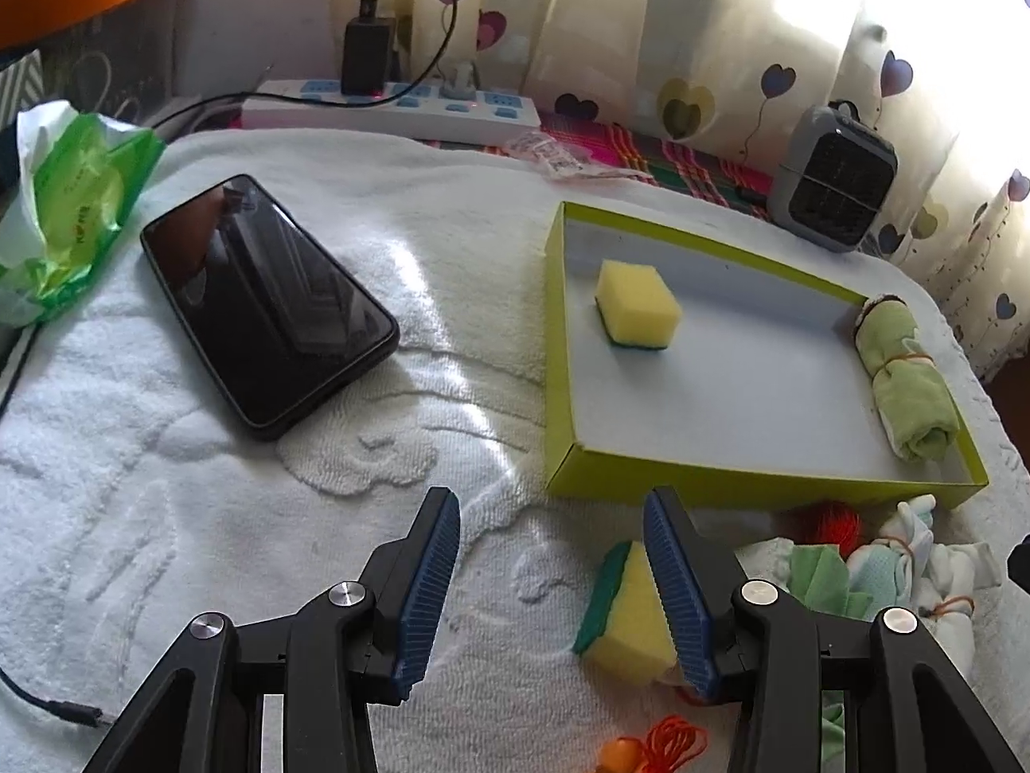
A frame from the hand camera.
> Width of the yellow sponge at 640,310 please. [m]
0.039
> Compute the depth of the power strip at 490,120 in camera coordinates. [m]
0.353
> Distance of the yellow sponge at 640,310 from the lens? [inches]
8.2
